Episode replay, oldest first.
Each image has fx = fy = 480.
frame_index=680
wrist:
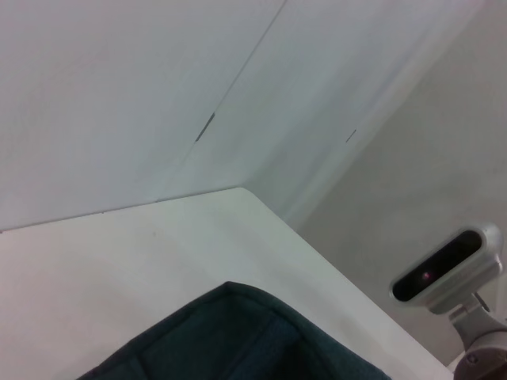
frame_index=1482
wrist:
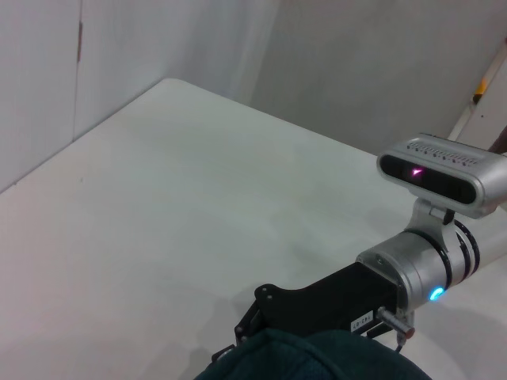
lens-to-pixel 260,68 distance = 163 centimeters.
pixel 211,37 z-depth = 94 centimeters.
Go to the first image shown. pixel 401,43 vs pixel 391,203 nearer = Pixel 401,43.
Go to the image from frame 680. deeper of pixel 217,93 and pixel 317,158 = Pixel 317,158.
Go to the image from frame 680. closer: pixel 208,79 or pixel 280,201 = Pixel 208,79.
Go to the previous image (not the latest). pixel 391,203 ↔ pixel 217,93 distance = 118 centimeters.
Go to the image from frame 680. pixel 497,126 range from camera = 147 centimeters.
